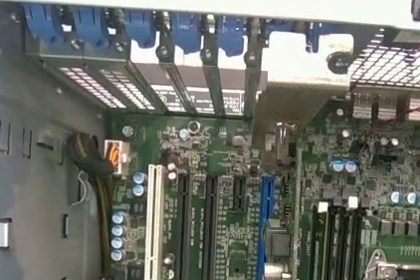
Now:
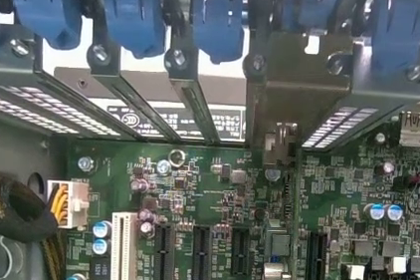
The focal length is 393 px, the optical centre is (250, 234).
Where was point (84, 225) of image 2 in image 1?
[126, 175]
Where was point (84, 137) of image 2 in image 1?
[127, 111]
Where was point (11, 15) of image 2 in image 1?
[115, 29]
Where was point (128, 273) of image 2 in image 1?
[160, 209]
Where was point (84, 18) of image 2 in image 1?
[156, 31]
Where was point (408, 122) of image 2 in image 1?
[359, 101]
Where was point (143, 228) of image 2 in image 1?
[170, 176]
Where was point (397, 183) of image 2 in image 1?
[354, 147]
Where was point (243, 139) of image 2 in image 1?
[242, 113]
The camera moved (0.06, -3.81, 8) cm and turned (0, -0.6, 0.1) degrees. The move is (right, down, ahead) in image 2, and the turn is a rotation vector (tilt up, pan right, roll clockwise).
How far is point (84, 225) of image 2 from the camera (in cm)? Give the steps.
In image 1: (126, 175)
Lens distortion: small
Corrected for the turn = (126, 175) rotated by (0, 0.6, -0.1) degrees = (130, 175)
Shift in y = 175 - 225 = -50 px
Pixels from centre = 175 - 234 = -59 px
Depth = (focal length * move down - pixels from centre * move ahead) / shift = (393 * (-3.81) - (-59) * 8) / (-50) = (-1497.33 - (-472)) / (-50) = -1025.33 / (-50) = 20.5 cm
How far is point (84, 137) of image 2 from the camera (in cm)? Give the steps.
In image 1: (127, 111)
Lens distortion: small
Corrected for the turn = (127, 111) rotated by (0, 0.6, -0.1) degrees = (131, 112)
Shift in x = 131 - 84 = 47 px
Pixels from centre = 131 - 250 = -119 px
Depth = (focal length * move right - pixels from centre * move ahead) / shift = (393 * 0.06 - (-119) * 8) / 47 = (23.58 - (-952)) / 47 = 975.58 / 47 = 20.8 cm
